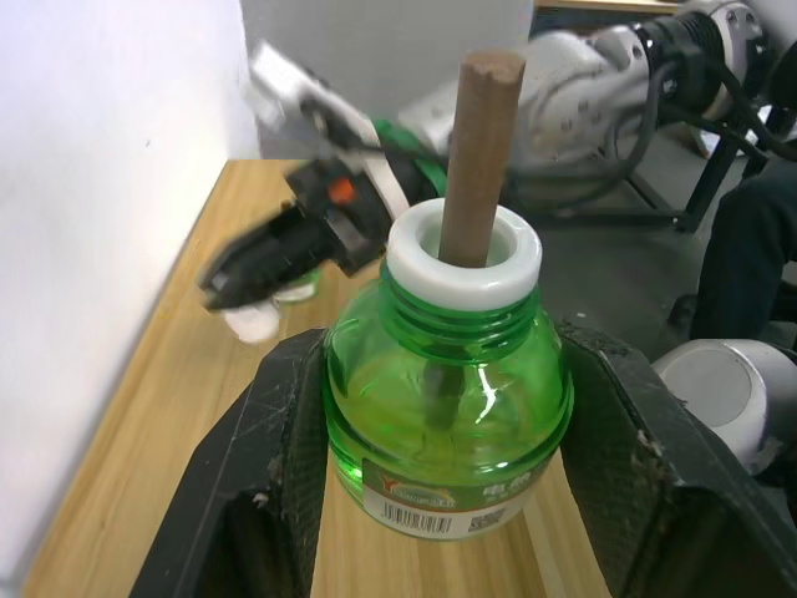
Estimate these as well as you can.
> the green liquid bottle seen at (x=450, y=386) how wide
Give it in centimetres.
Approximately 3.8 cm
